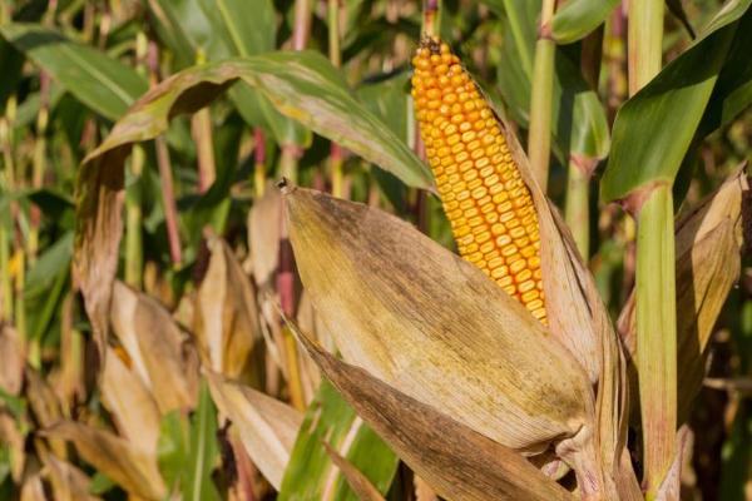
From the viewpoint of this photo, the curled dry leaf located at x=436, y=326 is 87.5 cm away.
The estimated depth of the surface at x=483, y=170 from the camera is 88.7 cm.
Measured from the camera, the tan husk located at x=579, y=320 is 88.2 cm away.
When the surface at x=302, y=381 and the surface at x=671, y=120 are compared by distance to the camera, the closer is the surface at x=671, y=120.
The z-distance from the camera to the corn cob located at x=478, y=177 is 88.7 cm.
